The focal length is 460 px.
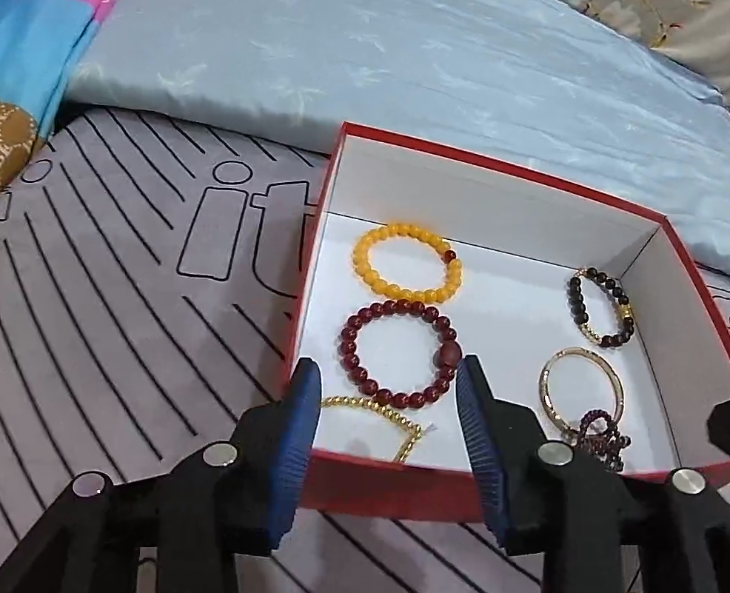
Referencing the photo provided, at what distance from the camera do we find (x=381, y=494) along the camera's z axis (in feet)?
0.459

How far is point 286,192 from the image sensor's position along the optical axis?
284mm

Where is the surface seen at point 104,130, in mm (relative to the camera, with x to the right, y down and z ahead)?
(-196, -117, 282)

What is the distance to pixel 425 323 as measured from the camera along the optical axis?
240mm

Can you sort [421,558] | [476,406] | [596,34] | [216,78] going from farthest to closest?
[596,34]
[216,78]
[421,558]
[476,406]

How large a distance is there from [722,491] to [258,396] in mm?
276

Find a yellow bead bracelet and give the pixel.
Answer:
(409, 263)

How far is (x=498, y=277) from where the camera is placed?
27.6 cm

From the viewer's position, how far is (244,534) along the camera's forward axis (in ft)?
0.224

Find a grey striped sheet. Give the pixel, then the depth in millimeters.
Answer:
(90,287), 201 millimeters

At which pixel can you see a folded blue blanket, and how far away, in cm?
[423,50], 42.7 cm

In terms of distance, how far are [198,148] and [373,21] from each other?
0.298 metres

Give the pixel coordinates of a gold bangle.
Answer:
[583, 387]

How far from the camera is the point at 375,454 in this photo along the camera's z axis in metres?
0.187

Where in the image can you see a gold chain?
[383,411]

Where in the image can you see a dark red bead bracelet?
(397, 357)

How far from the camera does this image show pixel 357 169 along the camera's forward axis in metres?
0.255

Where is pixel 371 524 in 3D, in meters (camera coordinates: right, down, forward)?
(0.002, 0.092, 0.167)

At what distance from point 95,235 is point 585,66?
729mm

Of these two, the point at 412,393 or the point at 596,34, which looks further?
the point at 596,34

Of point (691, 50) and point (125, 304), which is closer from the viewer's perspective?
point (125, 304)

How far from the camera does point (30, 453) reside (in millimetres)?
143

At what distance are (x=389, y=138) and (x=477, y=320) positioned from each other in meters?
0.112
